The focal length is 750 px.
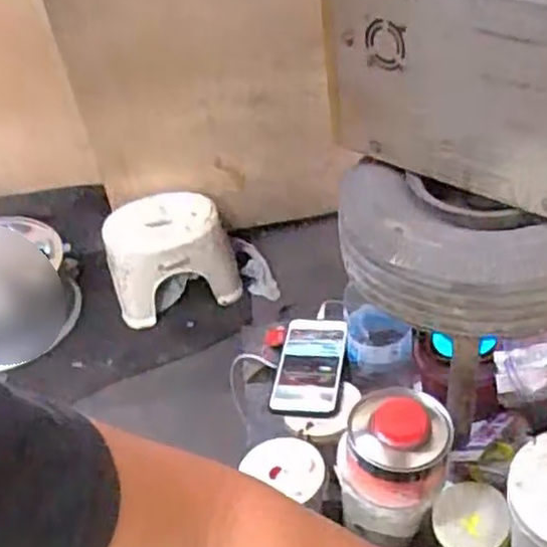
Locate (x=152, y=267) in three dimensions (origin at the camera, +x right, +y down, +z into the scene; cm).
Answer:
(-31.1, -1.0, 200.4)

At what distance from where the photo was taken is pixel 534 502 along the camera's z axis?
0.57 m

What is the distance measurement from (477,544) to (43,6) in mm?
1566

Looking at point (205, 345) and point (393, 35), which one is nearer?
point (393, 35)

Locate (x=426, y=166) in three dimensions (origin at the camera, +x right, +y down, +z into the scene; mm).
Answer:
(127, -88, 619)

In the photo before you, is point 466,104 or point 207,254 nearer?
point 466,104

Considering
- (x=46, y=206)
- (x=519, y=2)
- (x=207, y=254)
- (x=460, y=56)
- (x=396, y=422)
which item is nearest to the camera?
(x=519, y=2)

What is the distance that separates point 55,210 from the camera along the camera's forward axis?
2197 mm

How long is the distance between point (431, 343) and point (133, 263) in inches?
49.44

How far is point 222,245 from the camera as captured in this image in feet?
6.62

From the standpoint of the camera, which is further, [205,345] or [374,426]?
[205,345]

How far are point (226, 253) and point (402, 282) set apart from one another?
1495 mm

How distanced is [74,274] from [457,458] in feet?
5.39

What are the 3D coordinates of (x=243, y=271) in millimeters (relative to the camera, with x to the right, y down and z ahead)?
(-78, -1, 2086)

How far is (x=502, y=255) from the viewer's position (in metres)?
0.56

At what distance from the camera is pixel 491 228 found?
23.07 inches

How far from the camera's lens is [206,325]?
2.04m

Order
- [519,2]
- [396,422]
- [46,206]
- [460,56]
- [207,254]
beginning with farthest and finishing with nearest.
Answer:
1. [46,206]
2. [207,254]
3. [396,422]
4. [460,56]
5. [519,2]

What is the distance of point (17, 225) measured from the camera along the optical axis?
7.256 feet

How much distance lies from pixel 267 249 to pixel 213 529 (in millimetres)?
1908

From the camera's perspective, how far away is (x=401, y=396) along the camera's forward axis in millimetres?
704

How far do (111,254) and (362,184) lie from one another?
59.06 inches

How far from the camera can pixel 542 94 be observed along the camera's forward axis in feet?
1.70
